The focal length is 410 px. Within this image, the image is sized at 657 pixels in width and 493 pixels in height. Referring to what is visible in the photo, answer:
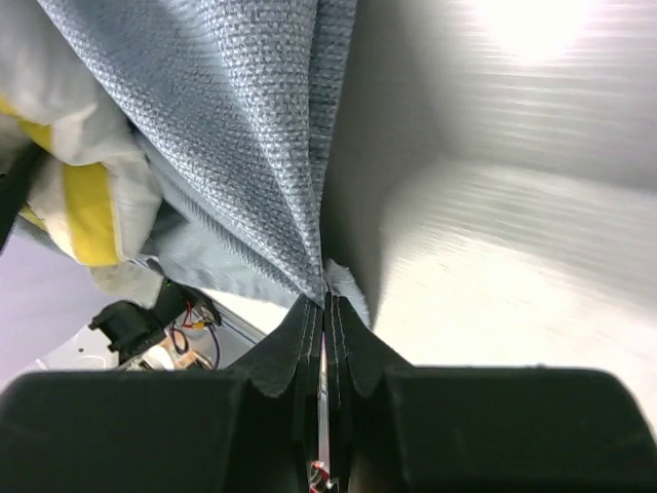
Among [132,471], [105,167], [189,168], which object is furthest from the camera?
[105,167]

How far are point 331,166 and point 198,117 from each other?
0.087m

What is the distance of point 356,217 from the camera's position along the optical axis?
9.09 inches

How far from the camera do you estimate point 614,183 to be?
0.127 metres

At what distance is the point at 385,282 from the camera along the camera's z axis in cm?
25.4

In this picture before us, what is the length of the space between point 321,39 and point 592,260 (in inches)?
4.95

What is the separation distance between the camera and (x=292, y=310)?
120 mm

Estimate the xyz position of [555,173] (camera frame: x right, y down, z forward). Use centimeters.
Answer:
(7.9, -2.5, 13.8)

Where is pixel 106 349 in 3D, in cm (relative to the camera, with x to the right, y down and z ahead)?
(-32.2, 15.3, 58.7)

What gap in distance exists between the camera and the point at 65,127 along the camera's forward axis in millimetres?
181

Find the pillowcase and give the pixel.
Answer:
(257, 134)

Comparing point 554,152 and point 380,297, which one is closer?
point 554,152

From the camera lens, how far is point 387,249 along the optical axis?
0.230 meters

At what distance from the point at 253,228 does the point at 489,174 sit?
0.093m

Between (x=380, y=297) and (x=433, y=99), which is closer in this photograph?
(x=433, y=99)

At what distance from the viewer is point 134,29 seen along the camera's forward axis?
0.488 feet

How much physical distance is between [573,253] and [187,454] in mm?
162

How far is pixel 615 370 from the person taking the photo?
175mm
